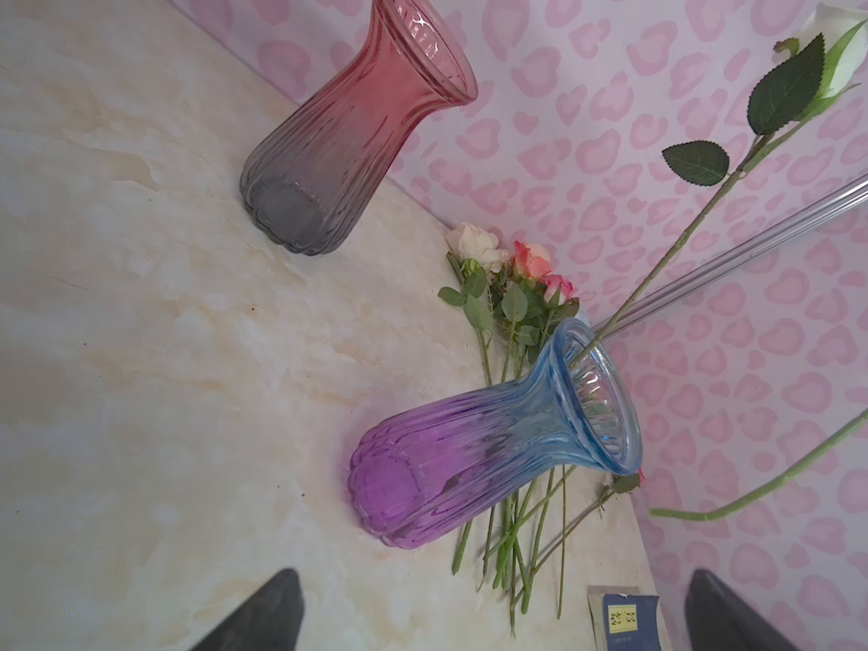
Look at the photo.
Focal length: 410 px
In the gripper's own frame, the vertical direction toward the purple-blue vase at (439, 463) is down.
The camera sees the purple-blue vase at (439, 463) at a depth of 29 cm.
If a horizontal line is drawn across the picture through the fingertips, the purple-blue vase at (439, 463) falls above it.
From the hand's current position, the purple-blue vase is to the left.
